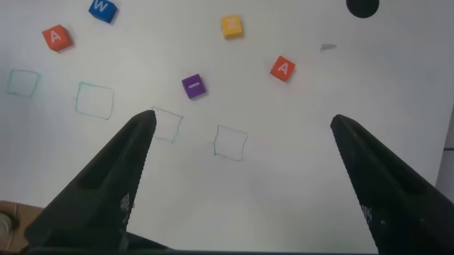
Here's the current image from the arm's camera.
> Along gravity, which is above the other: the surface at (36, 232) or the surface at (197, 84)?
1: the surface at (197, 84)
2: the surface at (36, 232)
2: the surface at (36, 232)
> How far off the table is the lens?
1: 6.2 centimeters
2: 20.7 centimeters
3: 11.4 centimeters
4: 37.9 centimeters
4: 37.9 centimeters
